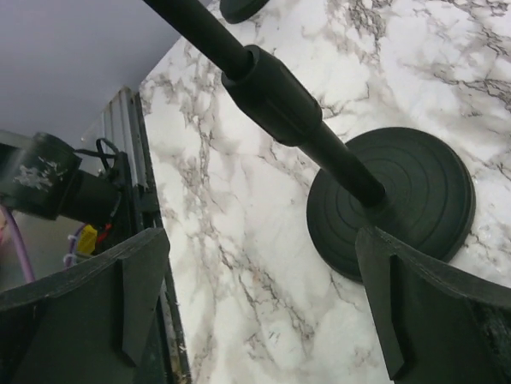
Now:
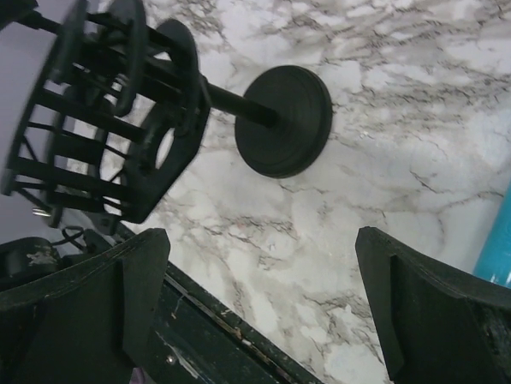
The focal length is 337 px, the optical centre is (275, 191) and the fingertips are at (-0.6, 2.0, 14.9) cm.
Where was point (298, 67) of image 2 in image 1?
[451, 150]
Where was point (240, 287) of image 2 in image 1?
[212, 345]
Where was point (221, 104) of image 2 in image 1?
[312, 140]
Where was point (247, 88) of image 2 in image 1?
[364, 133]
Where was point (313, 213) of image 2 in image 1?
[349, 345]
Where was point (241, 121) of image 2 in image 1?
[327, 176]
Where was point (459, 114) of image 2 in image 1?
out of view
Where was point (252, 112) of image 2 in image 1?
[350, 175]
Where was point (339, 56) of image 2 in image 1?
out of view
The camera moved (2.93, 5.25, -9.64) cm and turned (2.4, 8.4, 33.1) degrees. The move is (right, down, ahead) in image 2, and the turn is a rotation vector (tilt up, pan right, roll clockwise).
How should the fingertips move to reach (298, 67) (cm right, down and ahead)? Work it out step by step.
In image 1: (451, 150)
Lens distortion: small
With the camera's turn undone = (451, 150) rotated by (-2.4, -8.4, -33.1) degrees = (351, 95)
Shift in x = 351 - 298 = 53 px
Pixels from centre = 351 - 275 = 76 px
Depth = (focal length · move right - pixels from centre · move ahead) / shift = (337 · 2.93 - 76 · (-9.64)) / 53 = (987.41 - (-732.64)) / 53 = 1720.05 / 53 = 32.5 cm
Right of the camera = (x - centre x) · depth / focal length = (298 - 275) · 32.5 / 337 = 2.2 cm
Down from the camera = (y - centre y) · depth / focal length = (67 - 191) · 32.5 / 337 = -12.0 cm
Offset = (right, down, depth) - fingertips = (2.2, -12.0, 32.5) - (-0.6, 2.0, 14.9) = (2.8, -14.0, 17.6) cm
Between the fingers? no
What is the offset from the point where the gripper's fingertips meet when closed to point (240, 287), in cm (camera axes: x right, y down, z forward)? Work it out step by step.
In image 1: (212, 345)
Lens distortion: small
With the camera's turn undone = (212, 345) rotated by (-2.4, -8.4, -33.1) degrees = (264, 389)
Shift in y = 389 - 287 = 102 px
Pixels from centre = 389 - 191 = 198 px
Depth = (focal length · move down - pixels from centre · move ahead) / shift = (337 · 5.25 - 198 · (-9.64)) / 102 = (1769.25 - (-1908.72)) / 102 = 3677.97 / 102 = 36.1 cm
Right of the camera = (x - centre x) · depth / focal length = (240 - 275) · 36.1 / 337 = -3.7 cm
Down from the camera = (y - centre y) · depth / focal length = (287 - 191) · 36.1 / 337 = 10.3 cm
Offset = (right, down, depth) - fingertips = (-3.7, 10.3, 36.1) - (-0.6, 2.0, 14.9) = (-3.1, 8.3, 21.2) cm
Between the fingers? no
